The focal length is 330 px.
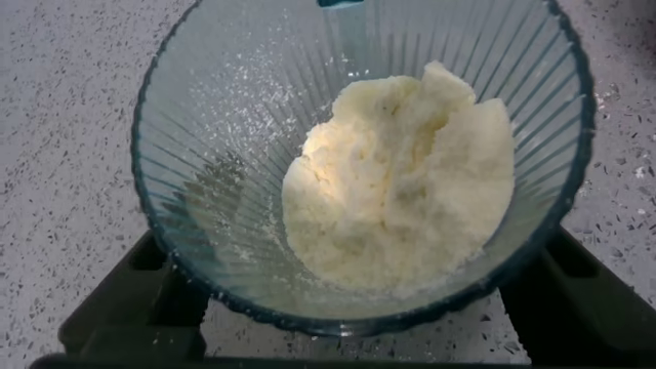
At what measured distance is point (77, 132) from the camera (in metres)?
0.214

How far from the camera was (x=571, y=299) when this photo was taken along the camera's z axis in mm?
71

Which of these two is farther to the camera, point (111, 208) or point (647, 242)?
point (111, 208)

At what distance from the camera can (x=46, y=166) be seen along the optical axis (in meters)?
0.209

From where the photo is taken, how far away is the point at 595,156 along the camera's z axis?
152mm

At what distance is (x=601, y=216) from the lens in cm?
14.3

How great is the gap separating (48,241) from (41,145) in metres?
0.070

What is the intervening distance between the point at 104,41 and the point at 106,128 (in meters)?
0.076

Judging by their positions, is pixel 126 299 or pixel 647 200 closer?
pixel 126 299

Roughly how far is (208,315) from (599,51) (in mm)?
237

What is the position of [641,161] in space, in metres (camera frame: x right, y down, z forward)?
(0.144, -0.010, 0.148)

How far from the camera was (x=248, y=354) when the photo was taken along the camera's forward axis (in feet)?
0.493

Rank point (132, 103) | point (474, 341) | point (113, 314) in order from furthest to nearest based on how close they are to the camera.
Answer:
point (132, 103) → point (474, 341) → point (113, 314)

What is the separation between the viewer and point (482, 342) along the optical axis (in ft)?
0.445

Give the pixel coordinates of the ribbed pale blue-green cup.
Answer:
(205,153)

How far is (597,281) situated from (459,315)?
0.075 metres

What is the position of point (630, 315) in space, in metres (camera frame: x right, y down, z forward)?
(0.063, 0.027, 0.067)

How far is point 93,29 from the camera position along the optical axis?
24.5 cm
